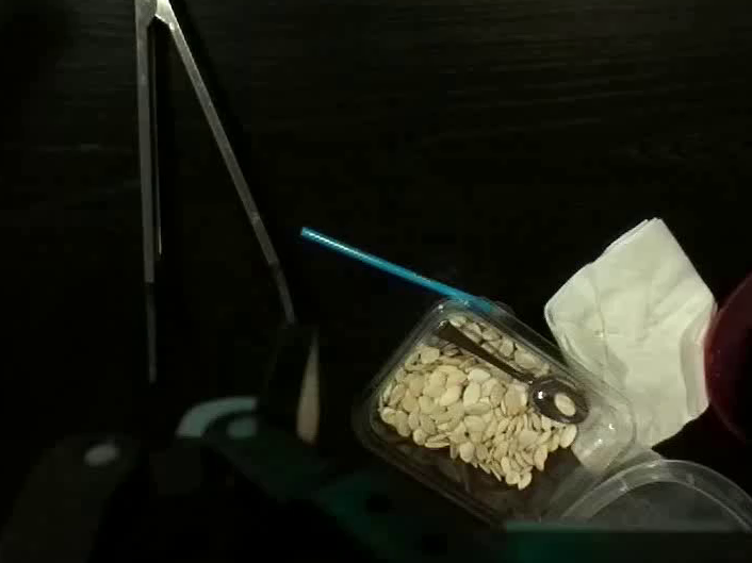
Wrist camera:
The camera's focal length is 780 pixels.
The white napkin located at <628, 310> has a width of 106 millimetres.
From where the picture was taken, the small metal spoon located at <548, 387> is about 604 millimetres away.
